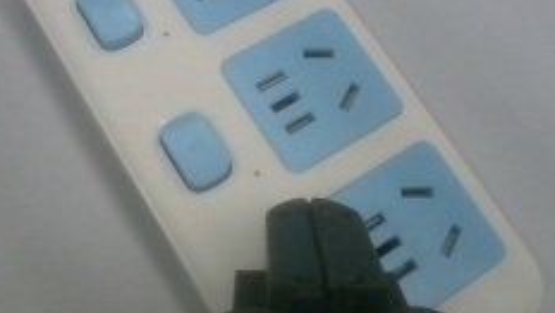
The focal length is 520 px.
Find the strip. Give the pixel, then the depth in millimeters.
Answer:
(259,111), 127 millimeters

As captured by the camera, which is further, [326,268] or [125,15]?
[125,15]

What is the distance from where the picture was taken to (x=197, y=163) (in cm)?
12.0

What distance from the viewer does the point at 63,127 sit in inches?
5.98

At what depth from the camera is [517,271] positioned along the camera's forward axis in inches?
4.73

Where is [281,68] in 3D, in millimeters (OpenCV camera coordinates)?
(1, -22, 131)

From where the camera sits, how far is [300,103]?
0.422 feet

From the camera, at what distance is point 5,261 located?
13.8cm

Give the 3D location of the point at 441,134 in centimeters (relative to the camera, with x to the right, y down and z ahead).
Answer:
(4.0, -0.5, 13.0)

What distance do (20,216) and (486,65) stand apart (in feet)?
0.492

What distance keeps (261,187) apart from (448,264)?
4.7 centimetres

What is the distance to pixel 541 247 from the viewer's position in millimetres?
154

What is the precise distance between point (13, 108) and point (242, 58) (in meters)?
0.073

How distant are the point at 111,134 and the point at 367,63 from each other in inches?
2.57

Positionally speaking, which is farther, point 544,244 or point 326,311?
point 544,244

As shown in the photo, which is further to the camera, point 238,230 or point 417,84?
point 417,84

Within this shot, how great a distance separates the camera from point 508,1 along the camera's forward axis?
18.2 centimetres

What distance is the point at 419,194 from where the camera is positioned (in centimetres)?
12.4
